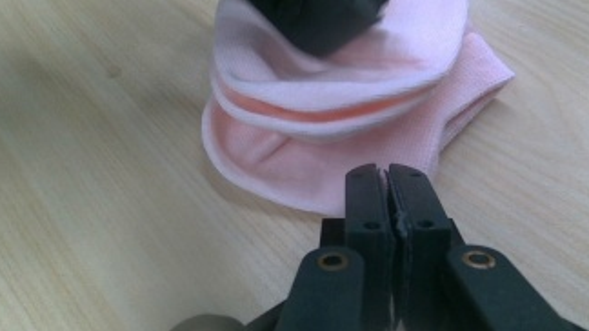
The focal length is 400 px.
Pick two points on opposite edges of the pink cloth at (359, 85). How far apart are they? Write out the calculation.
True size: about 9.6 cm
Edge pixels: (204, 118), (496, 56)
Size in pixels = sqrt((496 - 204)^2 + (118 - 56)^2) = 299 px
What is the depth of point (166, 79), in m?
0.148
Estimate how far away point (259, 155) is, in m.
0.115
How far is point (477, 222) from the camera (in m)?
0.114
